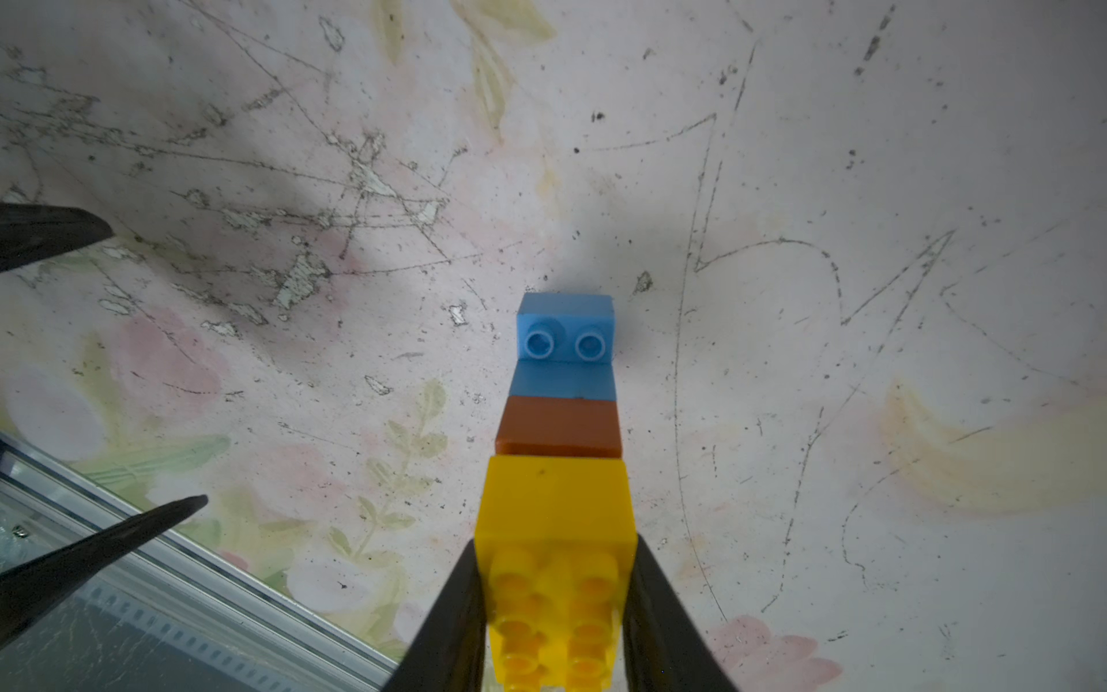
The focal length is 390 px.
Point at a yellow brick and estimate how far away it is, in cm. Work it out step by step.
Pixel: (555, 520)
Endpoints: (481, 573), (629, 573)
Apparent size = 629 - 481 = 148 px
Actual size ~ 3.0 cm
Depth = focal length * actual size / apparent size = 390 * 3.0 / 148 = 7.9 cm
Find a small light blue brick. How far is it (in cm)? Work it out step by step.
Pixel: (563, 323)
Endpoints: (517, 326), (614, 330)
Apparent size = sqrt((614 - 517)**2 + (330 - 326)**2) = 97 px
Actual size ~ 3.1 cm
Depth = focal length * actual size / apparent size = 390 * 3.1 / 97 = 12.5 cm
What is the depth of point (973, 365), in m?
0.18
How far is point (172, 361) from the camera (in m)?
0.21
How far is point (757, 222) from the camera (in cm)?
16.1
